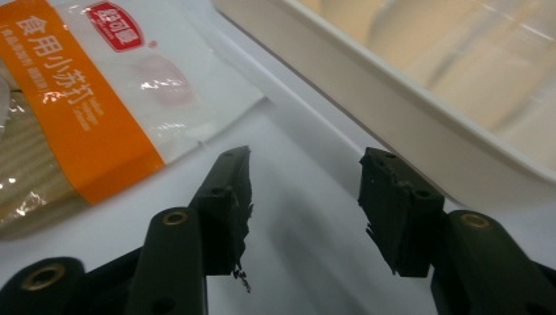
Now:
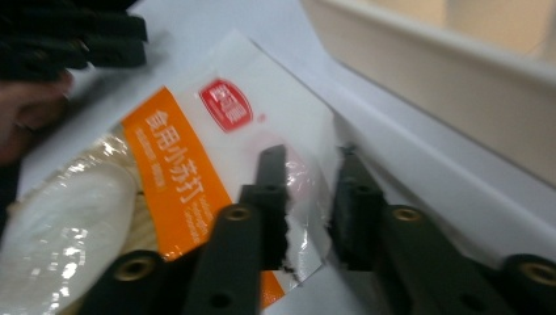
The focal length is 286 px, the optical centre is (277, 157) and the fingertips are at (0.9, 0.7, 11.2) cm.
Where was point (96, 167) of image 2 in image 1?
out of view
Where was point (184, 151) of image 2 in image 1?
[68, 61]
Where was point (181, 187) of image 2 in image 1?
[68, 91]
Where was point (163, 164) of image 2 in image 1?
[42, 69]
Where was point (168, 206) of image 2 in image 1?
[53, 104]
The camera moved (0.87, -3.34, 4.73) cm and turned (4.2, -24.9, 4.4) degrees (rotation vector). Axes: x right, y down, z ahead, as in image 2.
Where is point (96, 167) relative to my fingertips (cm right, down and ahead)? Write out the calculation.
Match in image 1: out of view, so can't triangulate
Depth by eye ≈ 17.1 cm
Right of the camera = (x - centre x) * depth / focal length = (96 - 277) * 17.1 / 286 = -10.8 cm
Down from the camera = (y - centre y) * depth / focal length = (167 - 157) * 17.1 / 286 = 0.6 cm
From the fingertips = (right, down, depth) - fingertips = (-10.8, 0.6, 17.1) - (0.9, 0.7, 11.2) = (-11.7, -0.1, 5.9) cm
Between the fingers? no
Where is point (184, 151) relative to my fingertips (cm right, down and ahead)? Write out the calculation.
Match in image 1: (68, 61)
Lens distortion: small
With the camera's turn undone = (68, 61) rotated by (-4.2, 24.9, -4.4) degrees = (218, 108)
Disparity in y = 108 - 151 = -43 px
Pixels from centre = 108 - 157 = -49 px
Depth = (focal length * move down - pixels from centre * move ahead) / disparity = (286 * (-3.34) - (-49) * 4.73) / (-43) = (-955.24 - (-231.77)) / (-43) = -723.47 / (-43) = 16.8 cm
Right of the camera = (x - centre x) * depth / focal length = (184 - 277) * 16.8 / 286 = -5.5 cm
Down from the camera = (y - centre y) * depth / focal length = (151 - 157) * 16.8 / 286 = -0.4 cm
From the fingertips = (right, down, depth) - fingertips = (-5.5, -0.4, 16.8) - (0.9, 0.7, 11.2) = (-6.4, -1.1, 5.6) cm
Between the fingers? no
